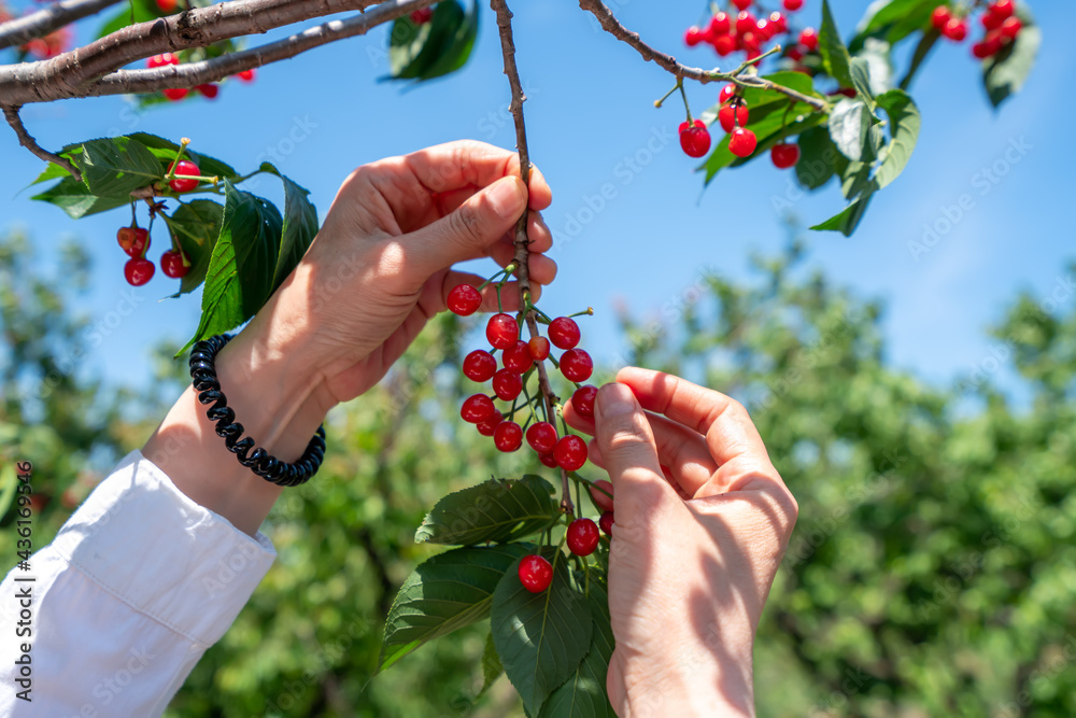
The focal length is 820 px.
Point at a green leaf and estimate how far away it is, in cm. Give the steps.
Position in the image: (240, 262)
Edge pixels: (218, 333), (259, 197)
Size in pixels = √((259 − 218)² + (333 − 197)²) = 142 px
Actual size ≈ 5.6 cm
Depth = focal length × actual size ÷ size in pixels = 820 × 5.6 ÷ 142 = 32.3 cm
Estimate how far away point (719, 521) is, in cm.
29.9
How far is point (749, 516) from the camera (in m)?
0.30
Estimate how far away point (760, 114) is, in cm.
40.7
